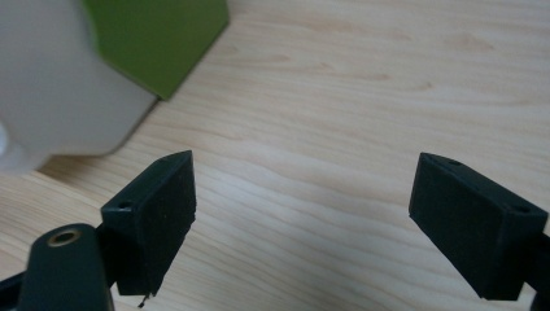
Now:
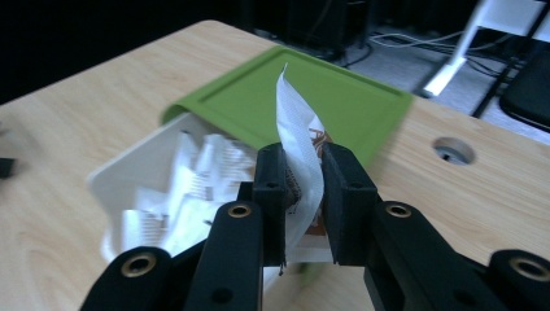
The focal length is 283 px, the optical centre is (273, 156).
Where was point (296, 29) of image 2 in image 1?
out of view
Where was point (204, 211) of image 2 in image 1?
out of view
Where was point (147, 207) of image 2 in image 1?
out of view
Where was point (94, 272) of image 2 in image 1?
out of view
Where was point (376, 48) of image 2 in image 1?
out of view
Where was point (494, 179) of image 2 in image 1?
out of view
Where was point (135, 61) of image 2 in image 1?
out of view
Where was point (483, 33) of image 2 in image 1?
out of view
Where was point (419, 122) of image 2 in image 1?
out of view
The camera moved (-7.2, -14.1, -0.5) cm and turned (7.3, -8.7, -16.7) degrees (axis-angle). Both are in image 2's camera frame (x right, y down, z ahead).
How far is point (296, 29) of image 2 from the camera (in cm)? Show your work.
Match in image 1: out of view, so can't triangulate
Depth by eye ≈ 147.9 cm
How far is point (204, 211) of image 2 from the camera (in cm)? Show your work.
Match in image 1: out of view, so can't triangulate
Depth by eye ≈ 20.0 cm
